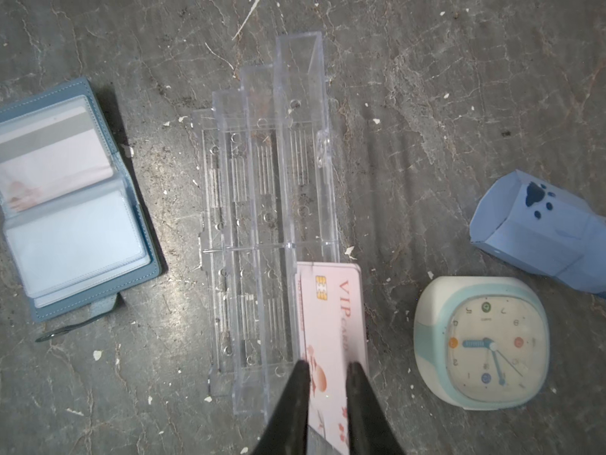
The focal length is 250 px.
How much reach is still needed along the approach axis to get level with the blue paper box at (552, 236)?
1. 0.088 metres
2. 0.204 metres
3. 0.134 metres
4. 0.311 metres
1
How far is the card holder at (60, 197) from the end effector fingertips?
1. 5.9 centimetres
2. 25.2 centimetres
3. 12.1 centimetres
2
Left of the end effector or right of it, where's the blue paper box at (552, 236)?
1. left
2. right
2
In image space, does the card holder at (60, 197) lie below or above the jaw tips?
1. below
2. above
2
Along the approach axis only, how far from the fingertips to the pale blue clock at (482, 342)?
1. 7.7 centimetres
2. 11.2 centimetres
1
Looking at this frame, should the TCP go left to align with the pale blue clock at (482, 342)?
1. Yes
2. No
2
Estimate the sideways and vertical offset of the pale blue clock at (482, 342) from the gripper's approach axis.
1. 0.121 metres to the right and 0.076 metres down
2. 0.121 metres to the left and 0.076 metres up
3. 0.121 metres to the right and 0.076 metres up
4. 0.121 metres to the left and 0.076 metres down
1
